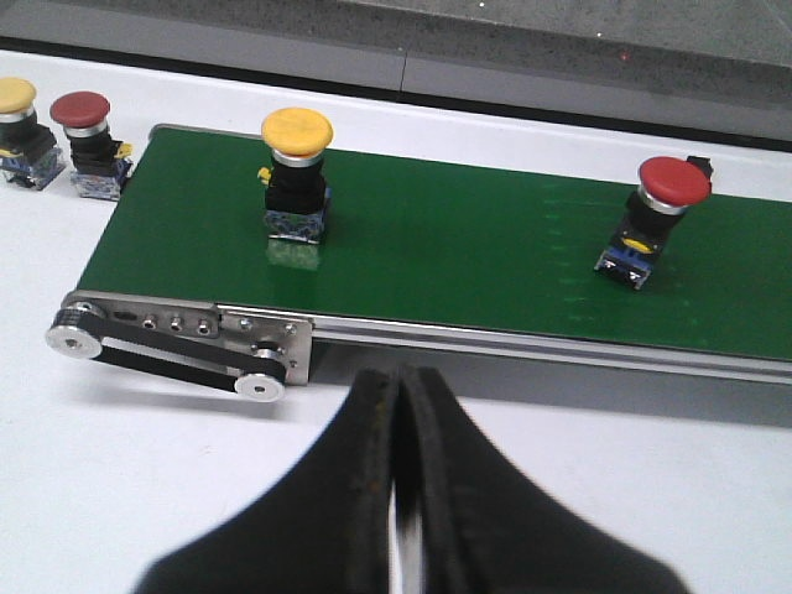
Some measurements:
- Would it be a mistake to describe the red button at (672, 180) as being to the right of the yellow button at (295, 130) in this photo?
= no
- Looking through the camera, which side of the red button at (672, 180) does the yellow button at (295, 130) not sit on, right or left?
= right
